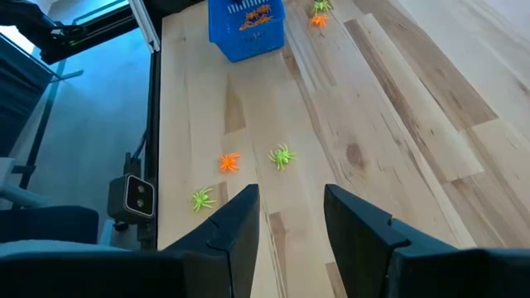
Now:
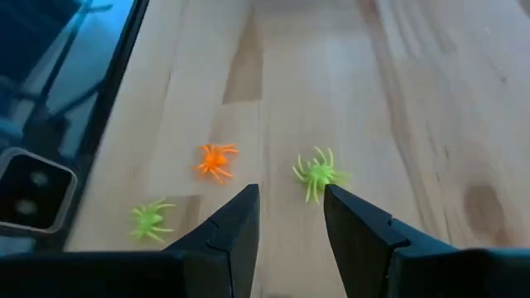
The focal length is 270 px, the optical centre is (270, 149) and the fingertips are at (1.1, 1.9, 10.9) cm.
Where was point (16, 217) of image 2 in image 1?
[138, 208]
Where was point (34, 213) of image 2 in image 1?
[143, 206]
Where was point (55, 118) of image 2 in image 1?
[134, 159]
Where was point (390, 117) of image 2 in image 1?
[311, 122]
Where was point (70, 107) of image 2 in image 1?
[139, 151]
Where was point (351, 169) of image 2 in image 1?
[296, 150]
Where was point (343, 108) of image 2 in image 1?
[288, 123]
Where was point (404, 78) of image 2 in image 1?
[315, 102]
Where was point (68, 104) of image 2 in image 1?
[137, 150]
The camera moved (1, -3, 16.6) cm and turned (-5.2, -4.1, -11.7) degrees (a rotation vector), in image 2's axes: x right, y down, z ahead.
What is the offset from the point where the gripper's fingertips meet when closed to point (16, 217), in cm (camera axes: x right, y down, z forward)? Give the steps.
Match in image 1: (138, 208)
Lens distortion: small
Corrected for the turn = (138, 208) rotated by (5.2, 4.1, 11.7) degrees = (156, 157)
Disparity in x = 156 − 16 = 140 px
Pixels from centre = 156 − 270 = -114 px
Depth = (focal length × move right − pixels from centre × move ahead) ÷ disparity = (270 × 1 − (-114) × 16.6) ÷ 140 = (270 − (-1892.4)) ÷ 140 = 2162.4 ÷ 140 = 15.4 cm
Right of the camera ≈ -14.7 cm
Down from the camera ≈ 3.9 cm
Offset = (right, down, depth) − fingertips = (-14.7, 3.9, 15.4) − (1.1, 1.9, 10.9) = (-15.8, 2.0, 4.5) cm
Would closing now pinch that exact spot? no
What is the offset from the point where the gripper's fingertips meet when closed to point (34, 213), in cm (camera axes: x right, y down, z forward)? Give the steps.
Match in image 1: (143, 206)
Lens distortion: small
Corrected for the turn = (143, 206) rotated by (5.2, 4.1, 11.7) degrees = (161, 156)
Disparity in x = 161 − 34 = 127 px
Pixels from centre = 161 − 270 = -109 px
Depth = (focal length × move right − pixels from centre × move ahead) ÷ disparity = (270 × 1 − (-109) × 16.6) ÷ 127 = (270 − (-1809.4)) ÷ 127 = 2079.4 ÷ 127 = 16.4 cm
Right of the camera ≈ -14.6 cm
Down from the camera ≈ 4.0 cm
Offset = (right, down, depth) − fingertips = (-14.6, 4.0, 16.4) − (1.1, 1.9, 10.9) = (-15.7, 2.1, 5.5) cm
Would closing now pinch that exact spot? no
